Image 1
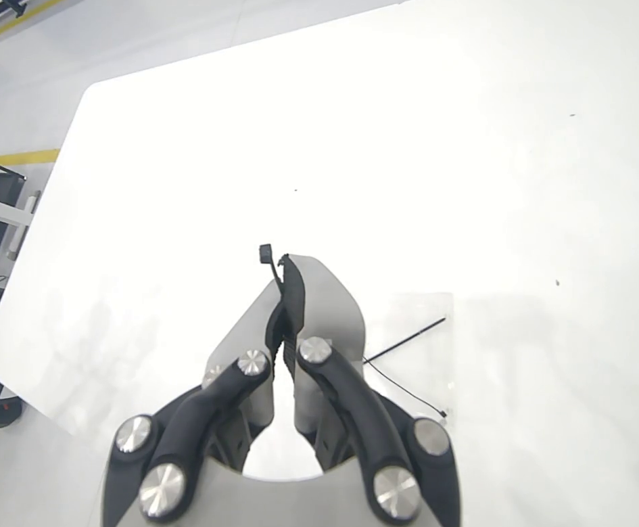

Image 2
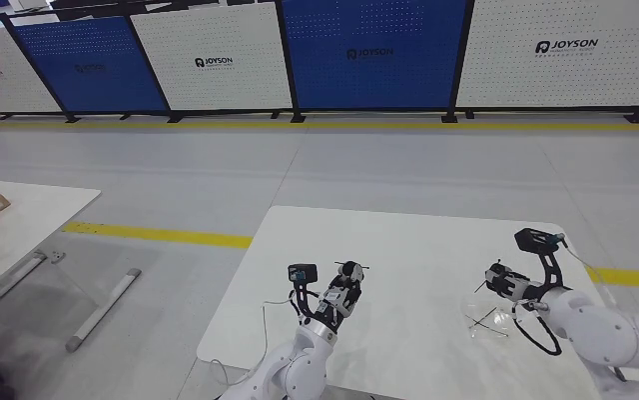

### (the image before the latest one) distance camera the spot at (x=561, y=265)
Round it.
From the look of it, the spot at (x=561, y=265) is 24 centimeters from the camera.

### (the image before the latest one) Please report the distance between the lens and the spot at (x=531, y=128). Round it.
The estimated depth of the spot at (x=531, y=128) from the camera is 27 centimeters.

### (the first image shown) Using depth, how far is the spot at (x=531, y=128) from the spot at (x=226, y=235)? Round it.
The segment joining the spot at (x=531, y=128) and the spot at (x=226, y=235) has a length of 30 centimeters.

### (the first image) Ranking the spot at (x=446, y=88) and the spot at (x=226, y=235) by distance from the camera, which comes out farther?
Out of the spot at (x=446, y=88) and the spot at (x=226, y=235), the one further from the camera is the spot at (x=226, y=235).

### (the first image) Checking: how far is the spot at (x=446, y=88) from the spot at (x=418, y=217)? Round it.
Going straight from the spot at (x=446, y=88) to the spot at (x=418, y=217) covers 13 centimeters.

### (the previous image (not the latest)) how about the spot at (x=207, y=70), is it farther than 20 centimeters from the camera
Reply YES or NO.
YES

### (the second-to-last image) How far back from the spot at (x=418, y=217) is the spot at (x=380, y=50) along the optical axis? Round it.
Along the viewing axis, the spot at (x=380, y=50) lies beyond the spot at (x=418, y=217) by 6 centimeters.

